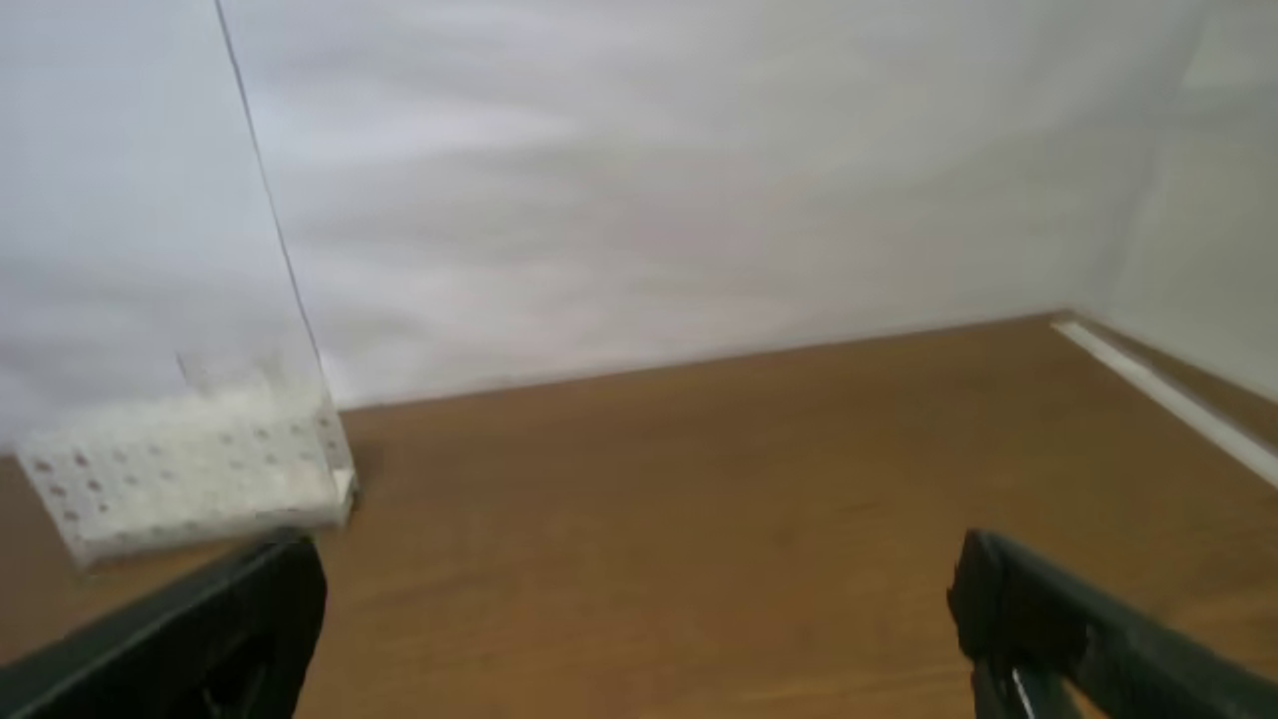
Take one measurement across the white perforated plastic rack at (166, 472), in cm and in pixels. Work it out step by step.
Real size ≈ 10.0 cm
Edges: (175, 398), (199, 540)
Size in pixels = √((199 - 175)² + (540 - 398)²) = 144 px
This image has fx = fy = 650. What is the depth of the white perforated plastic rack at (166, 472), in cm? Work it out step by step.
Distance = focal length × real size / size in pixels = 650 × 10.0 / 144 = 45.1 cm
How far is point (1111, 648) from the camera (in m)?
0.06
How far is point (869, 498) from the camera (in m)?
0.43
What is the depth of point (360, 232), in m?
0.56
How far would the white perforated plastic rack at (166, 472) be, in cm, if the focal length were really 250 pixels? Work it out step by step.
Distance = focal length × real size / size in pixels = 250 × 10.0 / 144 = 17.4 cm
